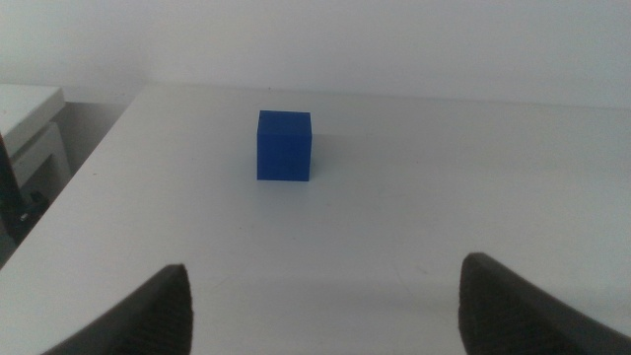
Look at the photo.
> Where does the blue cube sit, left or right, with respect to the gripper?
left
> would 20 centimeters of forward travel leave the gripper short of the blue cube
yes
